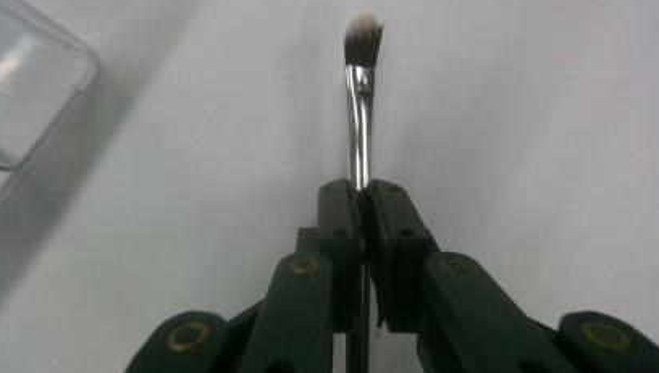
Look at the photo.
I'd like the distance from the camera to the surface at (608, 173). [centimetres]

About 12.9 cm

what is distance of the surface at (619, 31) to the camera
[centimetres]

About 13.0 cm

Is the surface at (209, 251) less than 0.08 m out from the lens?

No

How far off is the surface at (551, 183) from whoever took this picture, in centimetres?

About 12.7 cm

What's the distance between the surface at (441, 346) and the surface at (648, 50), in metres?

About 0.142 m

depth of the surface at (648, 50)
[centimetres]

About 13.1 cm

